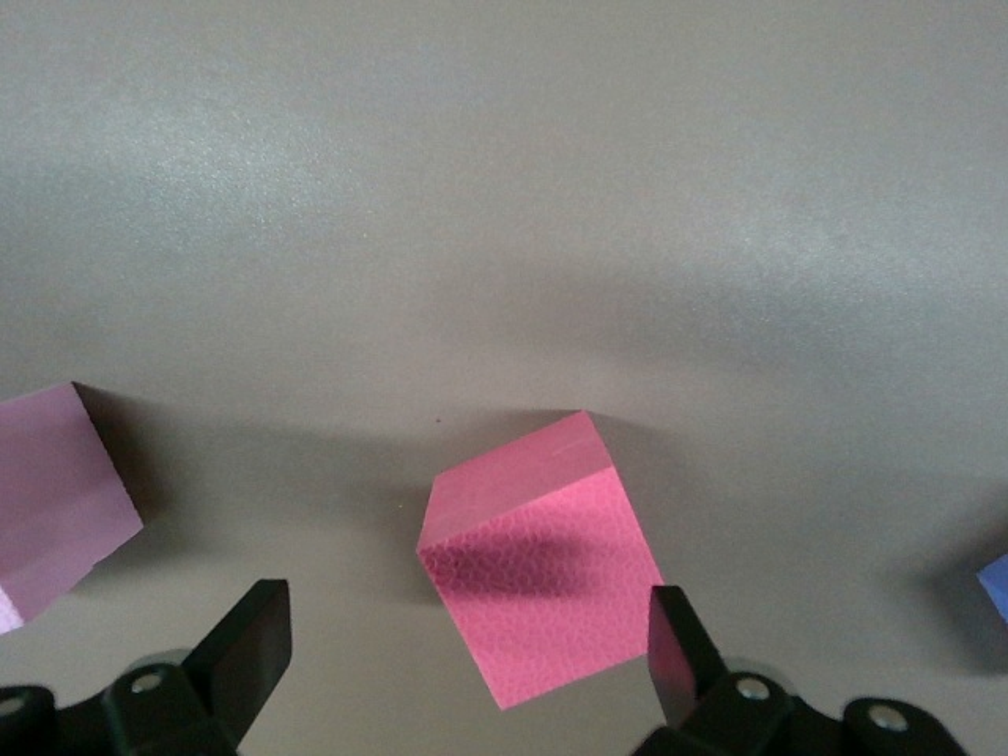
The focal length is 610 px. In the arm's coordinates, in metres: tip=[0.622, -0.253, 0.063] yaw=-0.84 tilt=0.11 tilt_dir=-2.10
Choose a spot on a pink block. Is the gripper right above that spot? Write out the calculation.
Pink block: at (55, 495)
Going straight down, the gripper lands at: (471, 593)
Offset right in the image ≈ -0.136 m
Offset up in the image ≈ 0.022 m
Image right, in the arm's axes = (cos(yaw), sin(yaw)) = (cos(-0.84), sin(-0.84)) = (0.667, -0.745)
Image up, in the arm's axes = (-sin(yaw), cos(yaw)) = (0.745, 0.667)
Move = offset right × image right + offset up × image up = -0.136 × (0.667, -0.745) + 0.022 × (0.745, 0.667) = (-0.074, 0.116) m
Target = tip + move = (0.622, -0.253) + (-0.074, 0.116) = (0.548, -0.137) m
Distance to move = √((-0.074)² + 0.116²) = 0.138 m
Lined up (within 0.02 m)? 0.138 ≥ 0.02, so no
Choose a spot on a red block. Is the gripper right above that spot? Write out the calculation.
Red block: at (544, 577)
Going straight down, the gripper lands at: (471, 593)
Offset right in the image ≈ 0.020 m
Offset up in the image ≈ 0.005 m
Image right, in the arm's axes = (cos(yaw), sin(yaw)) = (cos(-0.84), sin(-0.84)) = (0.667, -0.745)
Image up, in the arm's axes = (-sin(yaw), cos(yaw)) = (0.745, 0.667)
Move = offset right × image right + offset up × image up = 0.020 × (0.667, -0.745) + 0.005 × (0.745, 0.667) = (0.017, -0.012) m
Target = tip + move = (0.622, -0.253) + (0.017, -0.012) = (0.639, -0.265) m
Distance to move = √(0.017² + (-0.012)²) = 0.021 m
Lined up (within 0.02 m)? 0.021 ≥ 0.02, so no
